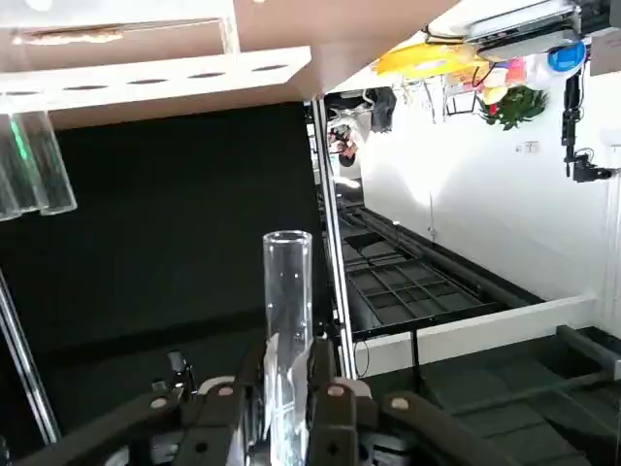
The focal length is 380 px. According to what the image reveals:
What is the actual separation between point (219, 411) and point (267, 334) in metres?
0.048

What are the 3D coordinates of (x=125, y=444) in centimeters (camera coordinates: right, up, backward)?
(-4.5, -5.0, -9.1)

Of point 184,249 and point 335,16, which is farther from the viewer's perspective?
point 184,249

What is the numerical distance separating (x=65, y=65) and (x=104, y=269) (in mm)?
996

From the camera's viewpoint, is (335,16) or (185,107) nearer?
(335,16)

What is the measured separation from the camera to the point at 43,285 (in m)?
1.284

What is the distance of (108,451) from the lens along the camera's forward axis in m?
0.086

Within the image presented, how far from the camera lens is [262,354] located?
138 millimetres

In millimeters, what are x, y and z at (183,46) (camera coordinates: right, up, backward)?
(-160, 239, -465)

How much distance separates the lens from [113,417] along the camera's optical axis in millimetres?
97

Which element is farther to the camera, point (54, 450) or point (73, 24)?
point (73, 24)

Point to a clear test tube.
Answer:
(286,320)

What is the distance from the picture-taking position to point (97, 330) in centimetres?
135.9

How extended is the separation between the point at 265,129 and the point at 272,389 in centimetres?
125.1

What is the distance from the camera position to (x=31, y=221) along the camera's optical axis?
123.3 centimetres

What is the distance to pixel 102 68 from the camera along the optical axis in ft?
0.530

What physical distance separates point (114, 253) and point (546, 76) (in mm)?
1359

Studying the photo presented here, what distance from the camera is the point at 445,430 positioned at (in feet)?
0.296
